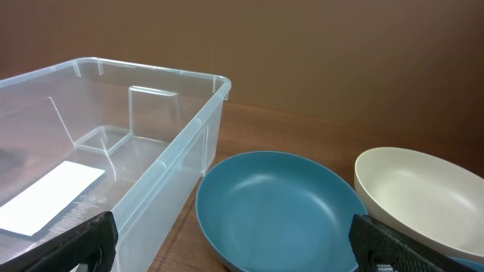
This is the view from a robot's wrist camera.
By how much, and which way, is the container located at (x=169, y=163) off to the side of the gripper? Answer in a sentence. Lining my fingers up with the container located at (x=169, y=163) takes a sideways move of 57 millimetres left.
